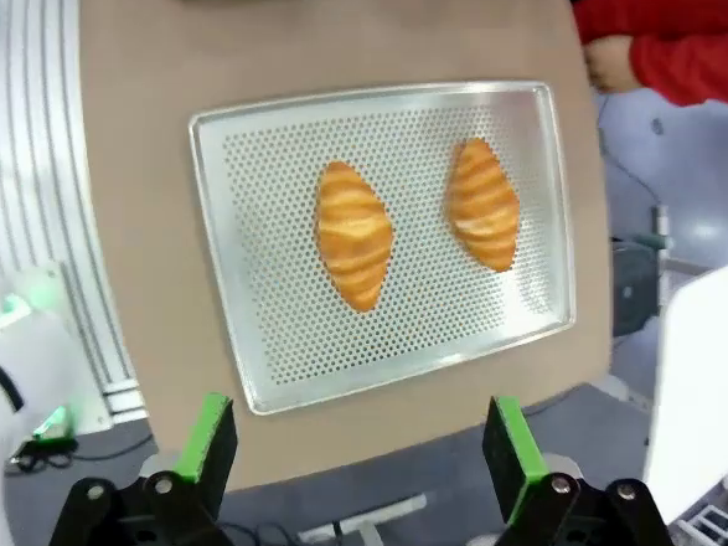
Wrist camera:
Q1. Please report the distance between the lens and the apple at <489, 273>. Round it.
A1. I don't see the apple anywhere in the frame.

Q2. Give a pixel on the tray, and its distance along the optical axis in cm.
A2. <262, 341>, 44 cm

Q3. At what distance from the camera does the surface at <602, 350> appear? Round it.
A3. Estimated at 58 cm.

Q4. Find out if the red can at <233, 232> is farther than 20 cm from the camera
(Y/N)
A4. I don't see the red can anywhere in the frame.

